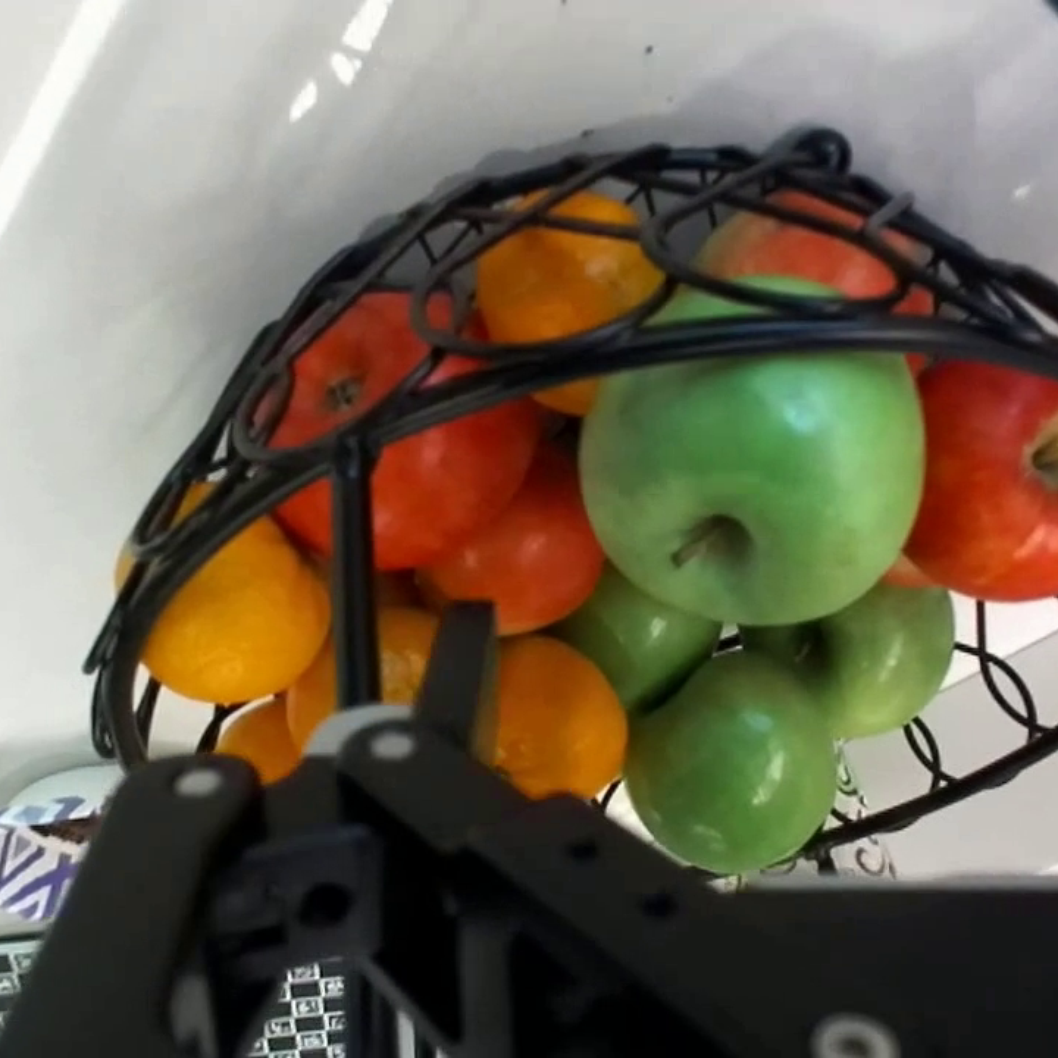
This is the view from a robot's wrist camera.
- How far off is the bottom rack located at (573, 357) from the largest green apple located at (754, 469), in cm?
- 4.0 centimeters.
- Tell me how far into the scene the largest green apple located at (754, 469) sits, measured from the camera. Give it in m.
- 0.199 meters.
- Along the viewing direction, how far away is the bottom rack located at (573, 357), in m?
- 0.188 meters.
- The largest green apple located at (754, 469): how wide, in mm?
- 66 millimeters.
